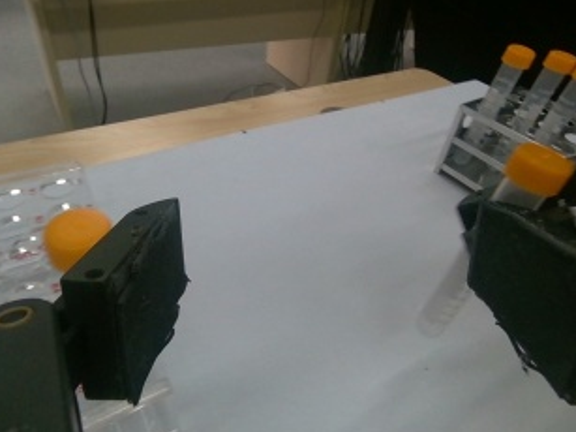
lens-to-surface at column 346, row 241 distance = 13 inches
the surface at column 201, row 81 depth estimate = 82 inches
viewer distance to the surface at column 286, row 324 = 10 inches
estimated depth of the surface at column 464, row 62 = 51 inches
